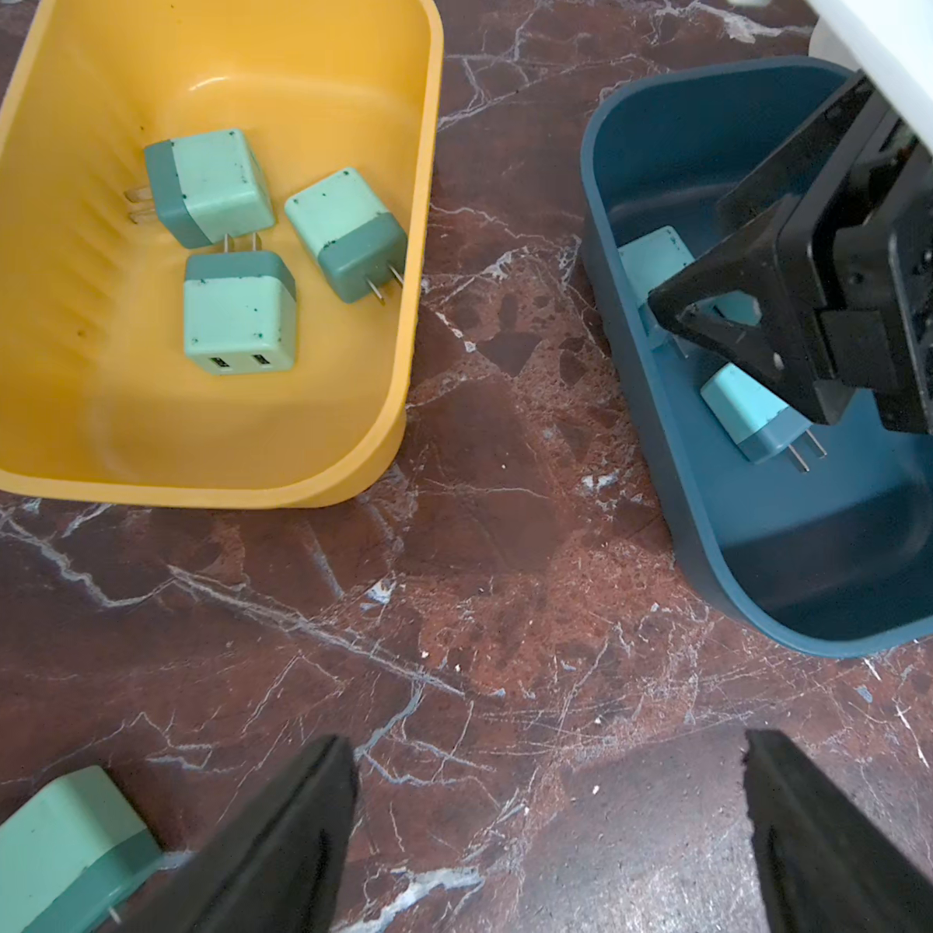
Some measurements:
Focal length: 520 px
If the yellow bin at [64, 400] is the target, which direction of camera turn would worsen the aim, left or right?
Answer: Right
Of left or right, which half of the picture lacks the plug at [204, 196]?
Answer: Right
